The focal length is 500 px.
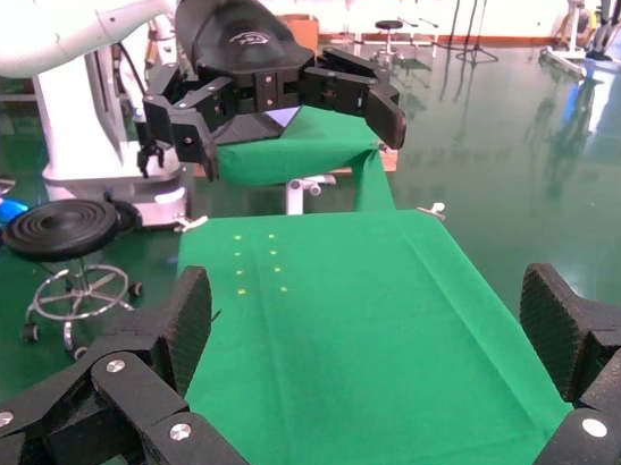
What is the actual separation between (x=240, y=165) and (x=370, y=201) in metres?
0.402

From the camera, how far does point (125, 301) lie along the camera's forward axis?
1.603 meters

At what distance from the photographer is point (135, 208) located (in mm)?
1944

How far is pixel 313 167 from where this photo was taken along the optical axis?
4.961 ft

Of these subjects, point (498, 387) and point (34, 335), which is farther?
point (34, 335)

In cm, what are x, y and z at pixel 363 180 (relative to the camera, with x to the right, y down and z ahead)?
(16.7, -15.9, 154.0)

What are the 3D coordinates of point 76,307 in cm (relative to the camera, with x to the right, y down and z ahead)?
(-69.1, 22.5, 149.1)

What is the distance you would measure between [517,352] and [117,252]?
5.078ft

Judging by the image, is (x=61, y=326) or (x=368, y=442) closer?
(x=368, y=442)

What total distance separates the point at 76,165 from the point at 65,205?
0.552 metres

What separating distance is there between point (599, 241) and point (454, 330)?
158.7 centimetres

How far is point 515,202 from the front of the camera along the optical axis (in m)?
2.300

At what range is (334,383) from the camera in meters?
0.685

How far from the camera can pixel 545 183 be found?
2448mm

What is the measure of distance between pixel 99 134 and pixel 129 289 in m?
0.655

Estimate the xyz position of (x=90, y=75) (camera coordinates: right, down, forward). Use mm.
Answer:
(-777, -555, 1806)

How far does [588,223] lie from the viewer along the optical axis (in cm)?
212.7

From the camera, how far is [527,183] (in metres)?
2.454

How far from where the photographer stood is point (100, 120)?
1.889 meters

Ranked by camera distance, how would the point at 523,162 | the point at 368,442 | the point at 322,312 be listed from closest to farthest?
the point at 368,442
the point at 322,312
the point at 523,162

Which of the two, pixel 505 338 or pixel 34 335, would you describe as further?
pixel 34 335

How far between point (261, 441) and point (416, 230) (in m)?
0.583

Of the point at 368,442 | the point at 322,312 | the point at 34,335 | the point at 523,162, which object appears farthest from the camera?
the point at 523,162
